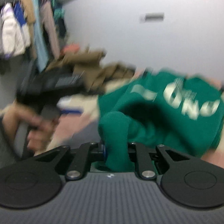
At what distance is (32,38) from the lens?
3.942 ft

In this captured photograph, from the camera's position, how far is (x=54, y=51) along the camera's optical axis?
4.902 ft

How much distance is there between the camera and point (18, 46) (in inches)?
39.87

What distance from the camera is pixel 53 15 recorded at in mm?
1305

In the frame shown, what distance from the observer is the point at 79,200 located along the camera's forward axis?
0.041m

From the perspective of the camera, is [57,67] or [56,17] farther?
[56,17]

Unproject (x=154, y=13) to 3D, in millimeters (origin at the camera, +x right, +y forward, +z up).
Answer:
(581, 1267, 1317)

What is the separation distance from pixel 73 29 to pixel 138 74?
1881 mm

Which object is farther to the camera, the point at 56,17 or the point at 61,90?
the point at 56,17

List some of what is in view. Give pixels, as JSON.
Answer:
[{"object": "green sweatshirt", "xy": [169, 110]}]

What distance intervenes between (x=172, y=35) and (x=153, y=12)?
1.312 ft

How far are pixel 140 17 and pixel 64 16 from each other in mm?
1513

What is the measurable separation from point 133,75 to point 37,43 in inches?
54.22

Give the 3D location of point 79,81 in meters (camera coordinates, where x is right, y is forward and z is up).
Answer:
(-0.052, 0.197, 0.049)

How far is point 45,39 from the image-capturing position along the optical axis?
4.769 feet

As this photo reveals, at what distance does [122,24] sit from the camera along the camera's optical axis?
1559 millimetres

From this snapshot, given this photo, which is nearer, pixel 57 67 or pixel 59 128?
pixel 59 128

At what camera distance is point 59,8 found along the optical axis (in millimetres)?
1575
